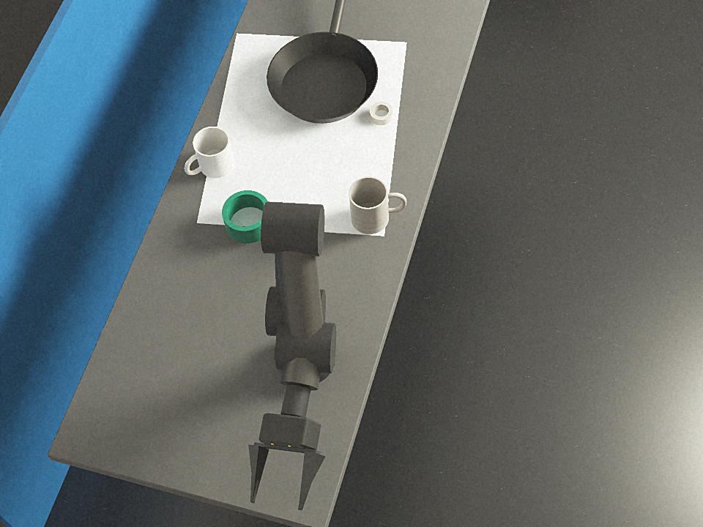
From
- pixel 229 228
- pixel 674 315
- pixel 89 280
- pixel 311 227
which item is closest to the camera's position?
pixel 311 227

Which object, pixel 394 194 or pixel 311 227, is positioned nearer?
pixel 311 227

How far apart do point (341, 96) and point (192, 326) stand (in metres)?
0.613

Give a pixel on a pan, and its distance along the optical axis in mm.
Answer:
[323,74], 2496 mm

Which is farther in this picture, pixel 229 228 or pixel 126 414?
pixel 229 228

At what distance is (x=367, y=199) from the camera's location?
231.4 centimetres

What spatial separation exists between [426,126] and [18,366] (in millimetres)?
1060

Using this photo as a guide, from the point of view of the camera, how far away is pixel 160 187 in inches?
124.99

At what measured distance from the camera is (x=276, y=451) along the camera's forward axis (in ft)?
6.805

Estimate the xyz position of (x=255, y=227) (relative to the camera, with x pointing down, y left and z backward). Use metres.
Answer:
(-0.072, 0.190, -2.257)

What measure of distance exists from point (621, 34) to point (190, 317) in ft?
6.559

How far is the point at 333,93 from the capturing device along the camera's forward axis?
8.100 ft

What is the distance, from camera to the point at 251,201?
2.320 metres

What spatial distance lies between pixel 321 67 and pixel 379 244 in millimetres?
469

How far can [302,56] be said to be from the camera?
2.518 meters

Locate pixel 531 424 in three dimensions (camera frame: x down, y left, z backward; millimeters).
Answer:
(420, -470, -2983)

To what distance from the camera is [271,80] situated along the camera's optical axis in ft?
8.059

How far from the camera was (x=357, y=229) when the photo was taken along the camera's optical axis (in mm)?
2293
